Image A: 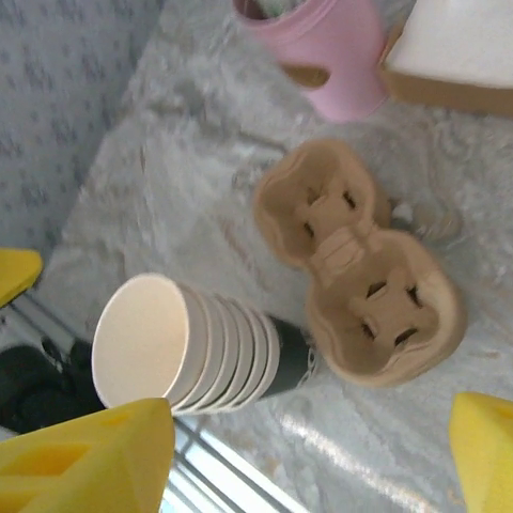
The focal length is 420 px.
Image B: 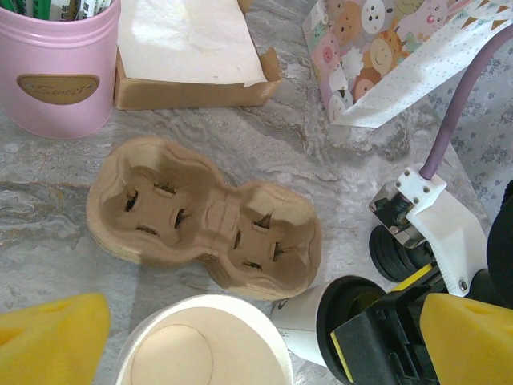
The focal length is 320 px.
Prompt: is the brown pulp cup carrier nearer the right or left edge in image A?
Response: right

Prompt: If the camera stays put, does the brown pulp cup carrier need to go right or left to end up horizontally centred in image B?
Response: right

